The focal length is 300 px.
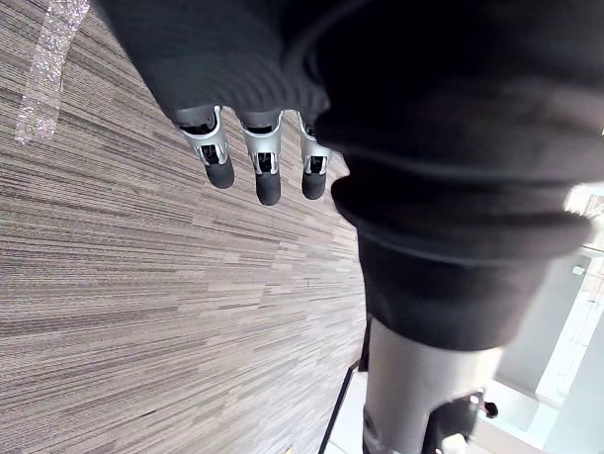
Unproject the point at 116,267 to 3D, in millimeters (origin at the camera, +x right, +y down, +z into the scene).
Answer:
(-457, 101, 738)

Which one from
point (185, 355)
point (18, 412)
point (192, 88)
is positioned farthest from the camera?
point (185, 355)

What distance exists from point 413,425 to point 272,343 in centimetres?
155.7

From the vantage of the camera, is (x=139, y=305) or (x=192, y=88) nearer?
(x=192, y=88)

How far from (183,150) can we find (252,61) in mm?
779

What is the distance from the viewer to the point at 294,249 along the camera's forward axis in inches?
55.94

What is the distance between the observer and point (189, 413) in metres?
1.19

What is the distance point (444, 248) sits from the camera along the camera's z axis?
0.214ft

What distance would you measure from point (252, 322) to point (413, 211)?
4.485ft

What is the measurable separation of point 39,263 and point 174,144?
15.05 inches

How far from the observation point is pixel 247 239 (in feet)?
3.67

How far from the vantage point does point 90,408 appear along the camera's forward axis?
0.81m

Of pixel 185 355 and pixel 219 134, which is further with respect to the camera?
pixel 185 355

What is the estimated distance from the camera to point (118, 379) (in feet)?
2.78

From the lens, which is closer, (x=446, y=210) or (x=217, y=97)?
(x=446, y=210)

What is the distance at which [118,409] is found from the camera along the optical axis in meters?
0.88

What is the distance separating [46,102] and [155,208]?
0.983 feet

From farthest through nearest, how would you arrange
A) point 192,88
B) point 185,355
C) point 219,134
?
point 185,355 → point 219,134 → point 192,88

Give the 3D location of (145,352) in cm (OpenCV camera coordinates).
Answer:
(-47.3, 38.1, 90.0)

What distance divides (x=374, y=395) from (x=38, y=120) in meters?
0.70

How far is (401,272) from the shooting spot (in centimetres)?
7.5

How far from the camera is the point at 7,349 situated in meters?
0.61

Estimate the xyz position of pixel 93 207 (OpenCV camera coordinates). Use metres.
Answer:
(-0.453, -0.042, 0.657)
